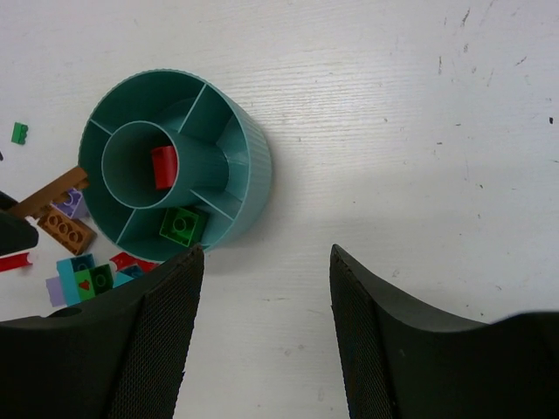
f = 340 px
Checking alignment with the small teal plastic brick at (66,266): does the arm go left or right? left
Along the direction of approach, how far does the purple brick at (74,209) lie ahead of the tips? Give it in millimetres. 153 mm
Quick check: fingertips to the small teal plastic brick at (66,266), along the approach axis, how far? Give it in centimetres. 10.3 cm
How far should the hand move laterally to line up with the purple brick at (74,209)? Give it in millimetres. 216 mm to the left
